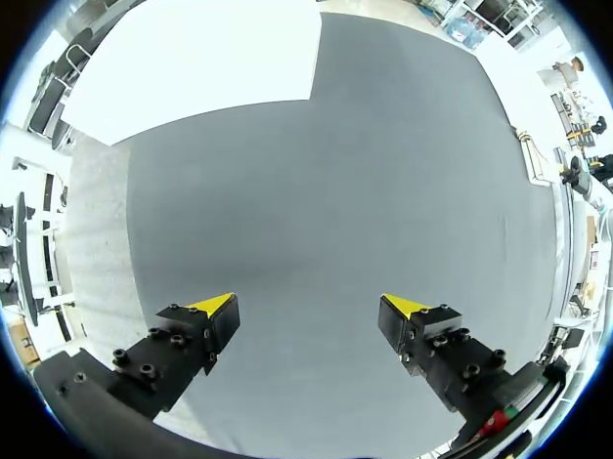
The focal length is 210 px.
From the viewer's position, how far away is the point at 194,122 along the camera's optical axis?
0.821ft

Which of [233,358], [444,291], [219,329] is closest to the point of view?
[219,329]

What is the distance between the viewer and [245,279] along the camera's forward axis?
0.25 metres

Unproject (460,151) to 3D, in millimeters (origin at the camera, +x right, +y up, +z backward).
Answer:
(283, 142, -282)

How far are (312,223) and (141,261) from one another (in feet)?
0.87

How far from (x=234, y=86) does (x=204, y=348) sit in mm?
267

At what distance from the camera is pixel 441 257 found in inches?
10.58

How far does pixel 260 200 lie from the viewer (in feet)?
0.83

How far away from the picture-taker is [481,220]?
10.98 inches

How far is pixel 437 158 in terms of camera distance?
276mm

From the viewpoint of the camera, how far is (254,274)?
0.821 feet

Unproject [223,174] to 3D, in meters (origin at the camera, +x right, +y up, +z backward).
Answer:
(-0.110, 0.073, -0.252)

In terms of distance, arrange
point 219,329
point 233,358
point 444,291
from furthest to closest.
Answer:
point 444,291
point 233,358
point 219,329

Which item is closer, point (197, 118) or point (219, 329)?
point (219, 329)

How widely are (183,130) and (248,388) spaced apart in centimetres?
41.0

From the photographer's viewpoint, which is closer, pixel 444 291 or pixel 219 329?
pixel 219 329

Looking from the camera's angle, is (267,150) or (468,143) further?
(468,143)

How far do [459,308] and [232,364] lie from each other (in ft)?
1.25

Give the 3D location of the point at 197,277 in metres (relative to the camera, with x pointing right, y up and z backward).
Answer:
(-0.146, -0.065, -0.244)

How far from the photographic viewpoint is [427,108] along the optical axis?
0.920ft

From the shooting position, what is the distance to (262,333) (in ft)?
0.81

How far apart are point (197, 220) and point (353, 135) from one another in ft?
0.80

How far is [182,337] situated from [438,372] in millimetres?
96
